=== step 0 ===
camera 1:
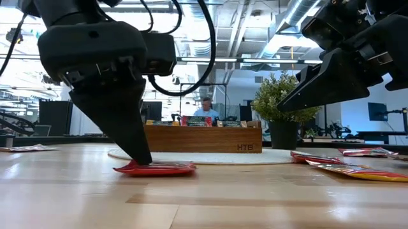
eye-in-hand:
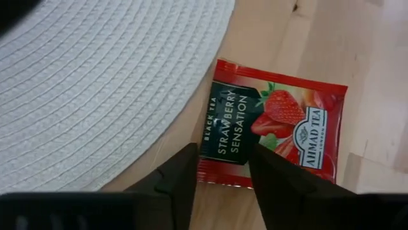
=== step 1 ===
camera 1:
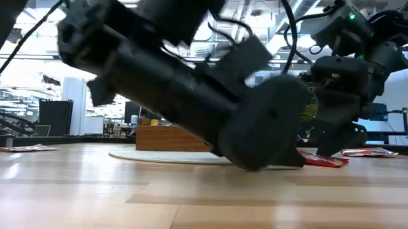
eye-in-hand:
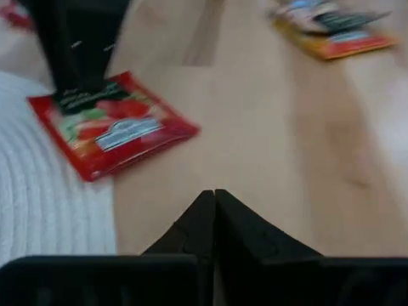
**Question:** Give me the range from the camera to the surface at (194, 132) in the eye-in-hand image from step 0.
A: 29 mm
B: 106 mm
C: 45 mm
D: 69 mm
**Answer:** B

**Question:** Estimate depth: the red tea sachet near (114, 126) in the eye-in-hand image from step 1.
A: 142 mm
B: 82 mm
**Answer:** A

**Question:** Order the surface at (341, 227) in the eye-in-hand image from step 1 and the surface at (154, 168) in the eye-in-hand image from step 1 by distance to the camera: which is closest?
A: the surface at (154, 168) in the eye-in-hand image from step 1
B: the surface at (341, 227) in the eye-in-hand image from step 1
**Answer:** B

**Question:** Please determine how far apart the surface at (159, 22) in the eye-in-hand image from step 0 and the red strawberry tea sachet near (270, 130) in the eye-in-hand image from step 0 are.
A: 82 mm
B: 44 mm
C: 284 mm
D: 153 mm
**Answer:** A

